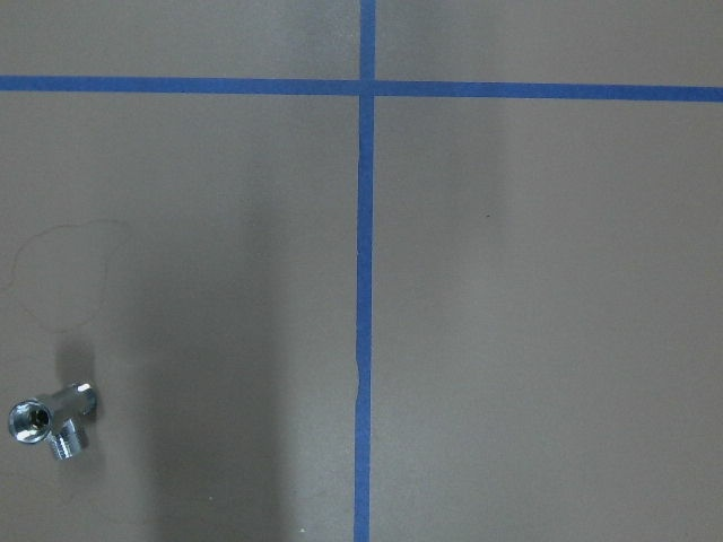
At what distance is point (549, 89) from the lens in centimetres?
34.7

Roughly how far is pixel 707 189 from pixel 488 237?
152 mm

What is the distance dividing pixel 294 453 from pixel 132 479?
0.107 metres

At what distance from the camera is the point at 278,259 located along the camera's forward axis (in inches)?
13.54

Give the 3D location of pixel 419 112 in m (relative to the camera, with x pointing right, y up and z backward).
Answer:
(0.038, 0.104, -0.346)

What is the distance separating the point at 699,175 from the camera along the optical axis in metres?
0.350

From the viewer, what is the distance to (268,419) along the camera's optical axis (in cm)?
34.4

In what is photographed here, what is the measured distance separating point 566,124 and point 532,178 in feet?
0.141

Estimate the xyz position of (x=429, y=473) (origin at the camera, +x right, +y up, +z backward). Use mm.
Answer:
(45, -136, -346)

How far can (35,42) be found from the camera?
340 mm

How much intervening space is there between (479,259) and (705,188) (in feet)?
0.526

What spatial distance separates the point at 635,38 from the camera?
348mm

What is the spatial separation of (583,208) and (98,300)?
32.6cm

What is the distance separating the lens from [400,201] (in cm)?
34.6

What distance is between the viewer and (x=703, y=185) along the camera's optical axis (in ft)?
1.147

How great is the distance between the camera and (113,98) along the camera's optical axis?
1.120 ft

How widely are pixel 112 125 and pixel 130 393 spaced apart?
0.176 metres

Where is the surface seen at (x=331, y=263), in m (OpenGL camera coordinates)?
(-0.020, 0.004, -0.345)
